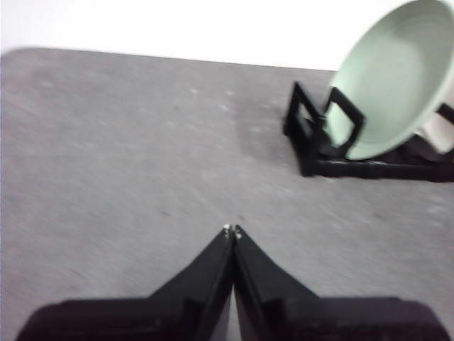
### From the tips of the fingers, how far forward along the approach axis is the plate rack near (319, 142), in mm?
Counting only the direction the gripper points, the plate rack near (319, 142) is ahead of the jaw tips by 240 millimetres.

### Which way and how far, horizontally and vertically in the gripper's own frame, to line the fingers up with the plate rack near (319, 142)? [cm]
In the gripper's frame, pointing the fingers straight at the plate rack near (319, 142) calls for a shift of 9.9 centimetres to the right and 2.6 centimetres down.

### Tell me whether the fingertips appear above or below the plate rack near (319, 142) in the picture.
In the picture, the fingertips are below the plate rack near (319, 142).

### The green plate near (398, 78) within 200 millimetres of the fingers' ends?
no

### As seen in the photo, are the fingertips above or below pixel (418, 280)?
The fingertips appear above pixel (418, 280) in the photo.

